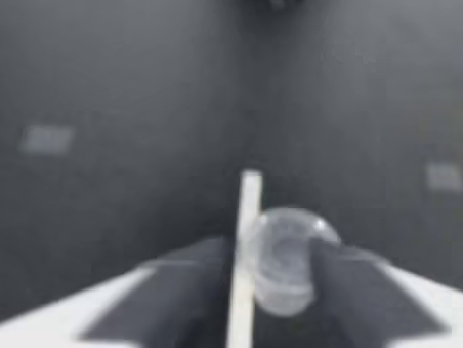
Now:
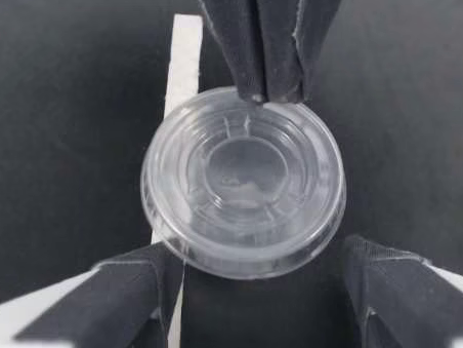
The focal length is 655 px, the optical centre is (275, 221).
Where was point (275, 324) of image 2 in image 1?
[302, 340]
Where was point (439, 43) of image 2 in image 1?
[399, 191]
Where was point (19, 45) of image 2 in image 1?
[158, 187]
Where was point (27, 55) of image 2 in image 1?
[162, 193]
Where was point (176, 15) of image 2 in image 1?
[246, 173]
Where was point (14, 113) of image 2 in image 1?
[156, 224]
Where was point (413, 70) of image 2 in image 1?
[383, 206]
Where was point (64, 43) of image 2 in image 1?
[182, 186]
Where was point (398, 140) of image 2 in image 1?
[374, 244]
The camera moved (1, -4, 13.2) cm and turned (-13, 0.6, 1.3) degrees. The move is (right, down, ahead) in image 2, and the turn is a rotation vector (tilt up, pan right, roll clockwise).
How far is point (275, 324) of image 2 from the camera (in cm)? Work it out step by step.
Match in image 1: (302, 340)
Lens distortion: small
Corrected for the turn = (302, 340) rotated by (13, -0.6, -1.3) degrees = (296, 190)
Disparity in y = 190 - 324 = -134 px
Pixels from centre = 190 - 221 = -31 px
Depth = (focal length · move down - pixels from centre · move ahead) / disparity = (655 · (-4) - (-31) · 13.2) / (-134) = (-2620 - (-409.2)) / (-134) = -2210.8 / (-134) = 16.5 cm
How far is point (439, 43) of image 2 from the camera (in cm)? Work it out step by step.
Match in image 1: (399, 191)
Lens distortion: small
Corrected for the turn = (399, 191) rotated by (13, -0.6, -1.3) degrees = (394, 35)
Disparity in x = 394 - 439 = -45 px
Pixels from centre = 394 - 275 = 119 px
Depth = (focal length · move right - pixels from centre · move ahead) / disparity = (655 · 1 - 119 · 13.2) / (-45) = (655 - 1570.8) / (-45) = -915.8 / (-45) = 20.4 cm
